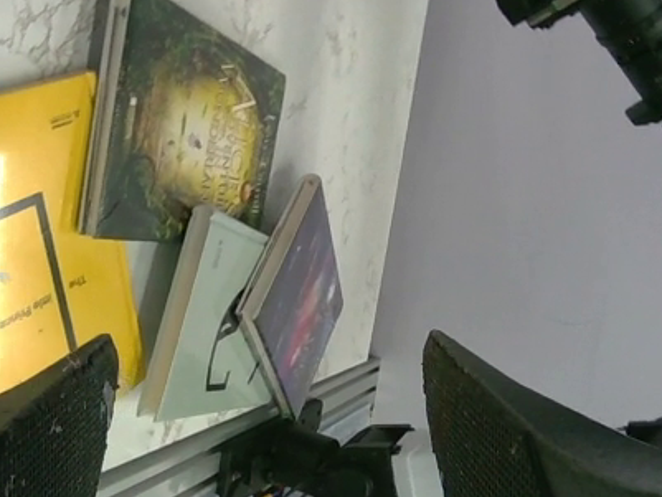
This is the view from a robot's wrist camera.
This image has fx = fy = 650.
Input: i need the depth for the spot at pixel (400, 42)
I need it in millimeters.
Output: ~815 millimeters
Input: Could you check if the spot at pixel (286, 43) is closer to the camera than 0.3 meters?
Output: nope
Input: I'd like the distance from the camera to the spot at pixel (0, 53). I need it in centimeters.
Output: ~32.1 centimeters
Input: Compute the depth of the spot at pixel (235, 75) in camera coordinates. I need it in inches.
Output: ~18.8 inches
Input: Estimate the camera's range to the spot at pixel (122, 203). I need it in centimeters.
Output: ~37.9 centimeters
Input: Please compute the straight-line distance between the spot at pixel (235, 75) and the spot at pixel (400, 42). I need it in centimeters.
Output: ~39.4 centimeters
